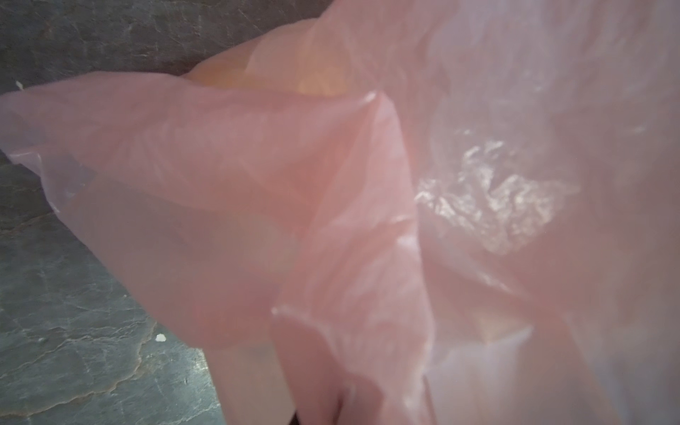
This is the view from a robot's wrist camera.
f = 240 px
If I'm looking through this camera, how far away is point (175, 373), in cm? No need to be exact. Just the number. 18
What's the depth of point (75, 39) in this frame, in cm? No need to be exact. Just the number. 17
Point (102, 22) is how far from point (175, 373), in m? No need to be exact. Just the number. 0.25
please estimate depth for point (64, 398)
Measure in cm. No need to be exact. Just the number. 16
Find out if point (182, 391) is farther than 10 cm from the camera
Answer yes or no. yes
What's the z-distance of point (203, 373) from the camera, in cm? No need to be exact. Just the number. 19
